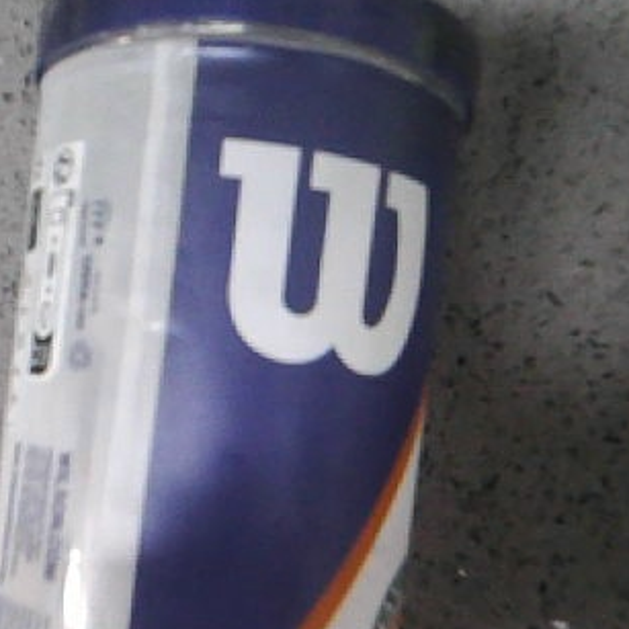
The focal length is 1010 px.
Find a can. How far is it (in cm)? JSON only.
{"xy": [230, 289], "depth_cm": 14.7}
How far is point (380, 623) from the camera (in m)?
0.163
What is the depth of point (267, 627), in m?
0.150
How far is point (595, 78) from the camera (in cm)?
20.7
